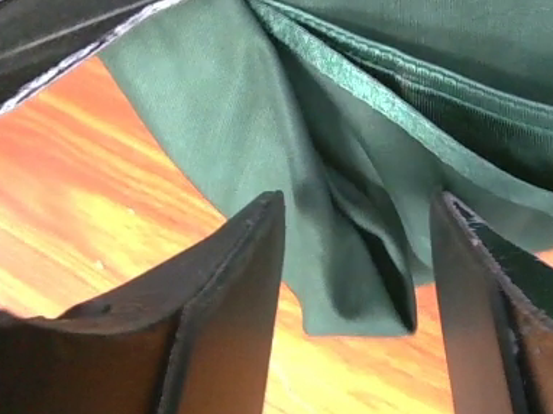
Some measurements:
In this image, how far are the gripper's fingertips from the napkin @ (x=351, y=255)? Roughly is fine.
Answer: 29 mm
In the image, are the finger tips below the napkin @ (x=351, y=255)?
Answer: no
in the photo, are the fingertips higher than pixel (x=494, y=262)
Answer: yes
